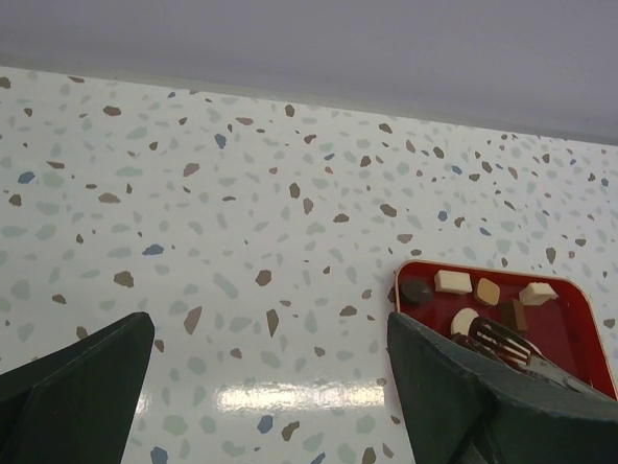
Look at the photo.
1. Were the red rectangular tray near (561,326) exchanged with an item placed at the very middle of the picture, in which direction, left or right, would the red rectangular tray near (561,326) be carried? Format: JSON
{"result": "left"}
2. Would a gripper entering from the left border of the photo reach the red rectangular tray near (561,326) sooner than one entering from the right border? Format: JSON
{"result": "no"}
